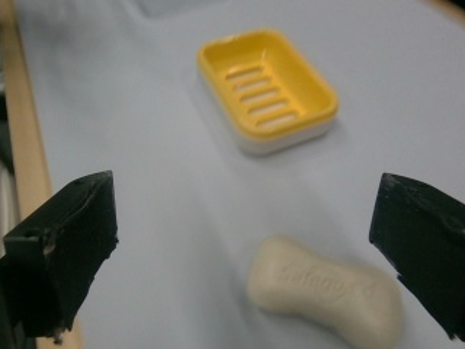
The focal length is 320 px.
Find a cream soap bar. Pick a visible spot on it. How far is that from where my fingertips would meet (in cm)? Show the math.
Where the fingertips would meet: pixel (236, 192), depth ≈ 11.2 cm
Cream soap bar: pixel (326, 290), depth ≈ 18.9 cm
Ahead = object depth - fingertip depth = 18.9 - 11.2 = 7.7 cm
Right of the fingertips ≈ 6.0 cm
Down from the fingertips ≈ 6.3 cm
Distance = sqrt(ahead^2 + right^2 + down^2) = sqrt(7.7^2 + 6.0^2 + 6.3^2) = 11.6 cm
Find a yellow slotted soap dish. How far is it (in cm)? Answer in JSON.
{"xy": [268, 87], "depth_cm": 31.4}
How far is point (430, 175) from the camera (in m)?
0.272
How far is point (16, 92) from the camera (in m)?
0.329
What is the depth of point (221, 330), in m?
0.206
